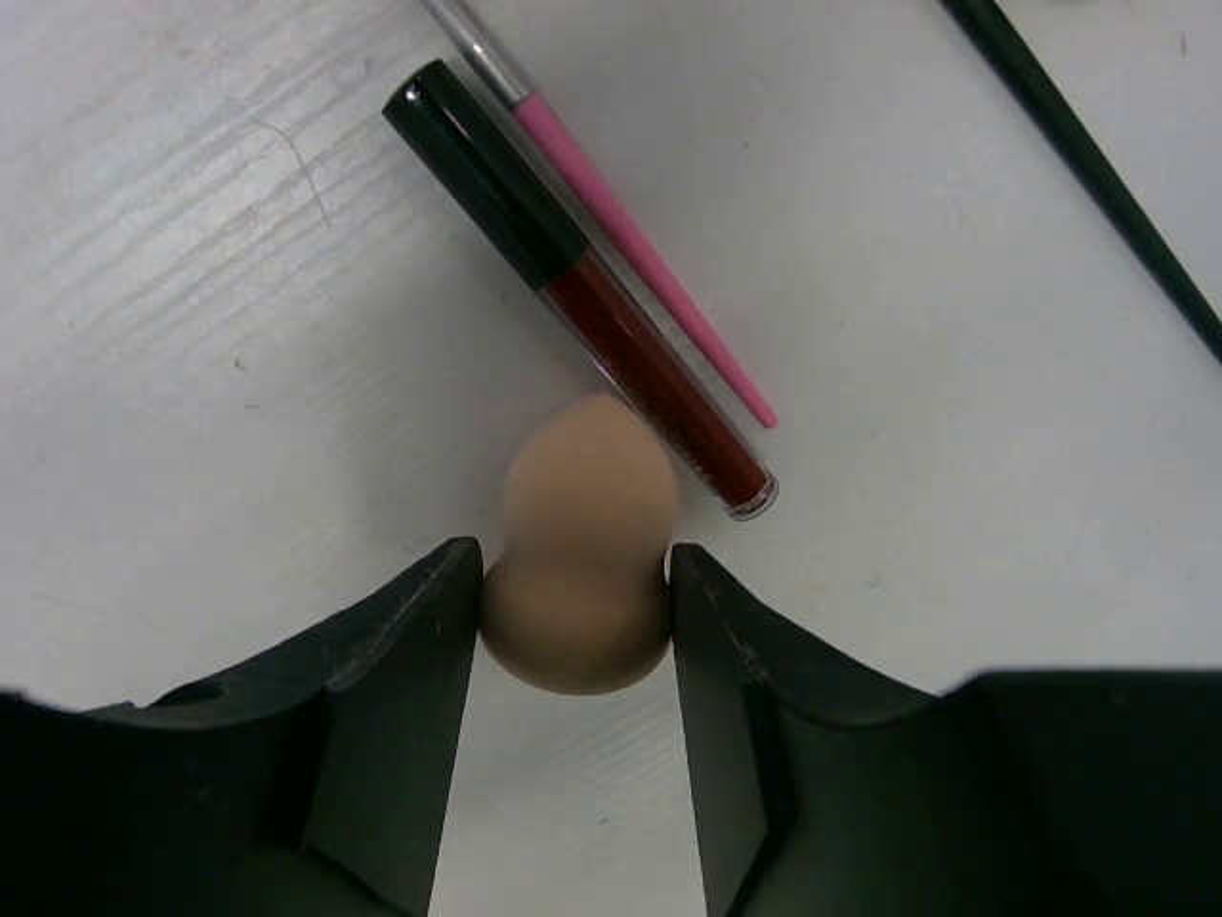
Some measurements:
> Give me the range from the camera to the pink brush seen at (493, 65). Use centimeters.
about 12.3 cm
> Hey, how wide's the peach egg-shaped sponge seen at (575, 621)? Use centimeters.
about 2.9 cm
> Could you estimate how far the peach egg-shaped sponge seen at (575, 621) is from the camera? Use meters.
about 0.129 m
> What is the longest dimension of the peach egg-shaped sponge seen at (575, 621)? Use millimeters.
about 55 mm
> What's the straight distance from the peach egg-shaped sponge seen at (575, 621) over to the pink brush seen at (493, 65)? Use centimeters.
about 9.4 cm
